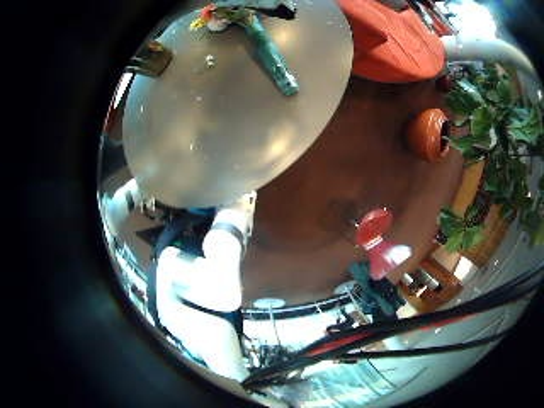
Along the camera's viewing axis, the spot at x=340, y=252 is 1752 mm out.
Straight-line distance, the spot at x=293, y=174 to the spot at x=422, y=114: 1539 mm.
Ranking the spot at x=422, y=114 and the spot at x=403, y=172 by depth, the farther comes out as the spot at x=403, y=172.
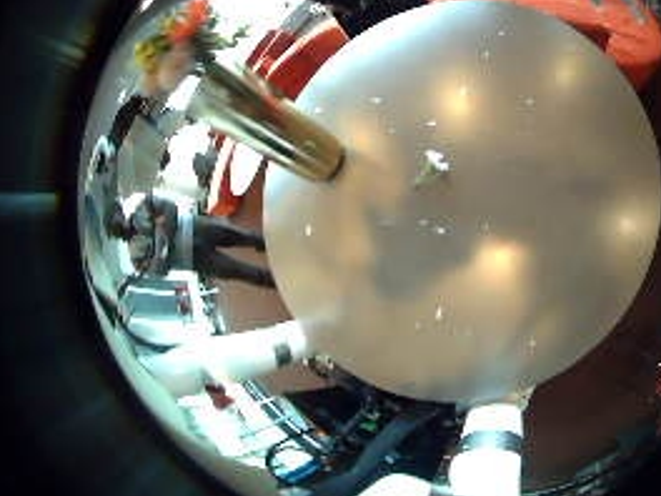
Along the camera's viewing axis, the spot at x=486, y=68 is 130 mm out.
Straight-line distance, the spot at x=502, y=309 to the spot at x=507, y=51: 417 mm.
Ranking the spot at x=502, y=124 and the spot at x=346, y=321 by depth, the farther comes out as the spot at x=346, y=321.
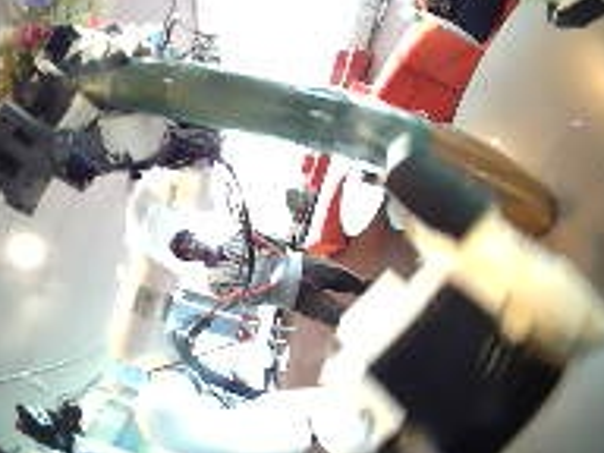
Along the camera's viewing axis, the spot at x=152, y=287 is 326 mm out.
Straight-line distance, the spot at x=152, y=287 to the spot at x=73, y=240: 2109 mm.
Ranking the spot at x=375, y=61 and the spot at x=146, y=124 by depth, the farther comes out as the spot at x=375, y=61.
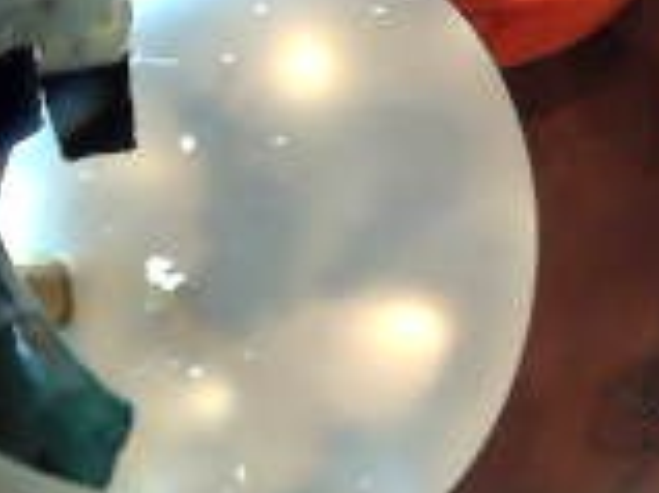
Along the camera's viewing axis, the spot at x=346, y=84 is 292 mm out.
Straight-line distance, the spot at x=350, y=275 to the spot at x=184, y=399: 227 mm.
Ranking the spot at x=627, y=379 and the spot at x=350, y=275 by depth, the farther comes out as the spot at x=627, y=379.
